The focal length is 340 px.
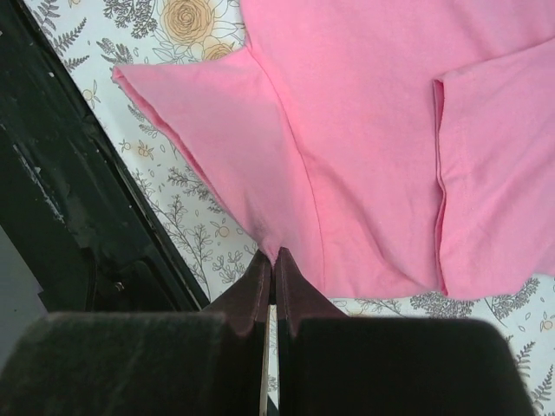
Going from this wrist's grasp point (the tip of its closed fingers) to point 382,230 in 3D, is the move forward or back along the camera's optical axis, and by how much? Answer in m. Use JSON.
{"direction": "forward", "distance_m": 0.125}

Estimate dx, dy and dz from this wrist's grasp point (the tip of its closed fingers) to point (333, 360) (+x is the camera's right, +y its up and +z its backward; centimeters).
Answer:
(0.7, 0.5, 11.8)

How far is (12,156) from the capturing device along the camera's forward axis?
292mm

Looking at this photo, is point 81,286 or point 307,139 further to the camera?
point 81,286

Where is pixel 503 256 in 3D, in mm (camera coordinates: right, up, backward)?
(172, -34, -257)

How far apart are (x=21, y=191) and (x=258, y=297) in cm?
30.6

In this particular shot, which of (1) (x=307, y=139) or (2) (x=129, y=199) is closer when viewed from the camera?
(1) (x=307, y=139)

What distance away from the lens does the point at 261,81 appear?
0.26 meters

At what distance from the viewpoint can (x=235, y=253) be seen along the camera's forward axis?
297 millimetres

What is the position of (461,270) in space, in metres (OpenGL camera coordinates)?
(0.140, -0.045, -0.258)

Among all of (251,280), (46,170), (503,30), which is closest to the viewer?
(251,280)

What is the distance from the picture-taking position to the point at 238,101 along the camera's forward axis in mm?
245

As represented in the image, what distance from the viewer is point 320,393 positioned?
0.03 metres

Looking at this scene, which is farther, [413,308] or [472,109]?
[413,308]

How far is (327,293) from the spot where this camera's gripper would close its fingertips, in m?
0.15

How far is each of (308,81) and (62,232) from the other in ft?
0.82

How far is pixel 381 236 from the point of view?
275 millimetres

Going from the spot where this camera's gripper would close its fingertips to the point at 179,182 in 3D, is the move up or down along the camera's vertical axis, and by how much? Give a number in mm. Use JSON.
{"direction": "up", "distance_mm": 44}

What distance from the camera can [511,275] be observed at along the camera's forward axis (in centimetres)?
25.5

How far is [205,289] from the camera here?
305mm

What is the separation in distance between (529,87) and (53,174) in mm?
395

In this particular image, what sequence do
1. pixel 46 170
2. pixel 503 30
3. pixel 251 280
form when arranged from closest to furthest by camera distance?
pixel 251 280 → pixel 503 30 → pixel 46 170

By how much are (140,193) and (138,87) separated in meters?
0.10

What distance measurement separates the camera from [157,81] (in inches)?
8.87

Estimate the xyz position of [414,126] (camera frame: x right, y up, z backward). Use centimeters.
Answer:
(10.7, 6.8, -26.7)

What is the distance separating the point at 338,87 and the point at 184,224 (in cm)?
17.0

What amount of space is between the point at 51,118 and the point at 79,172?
5.0cm
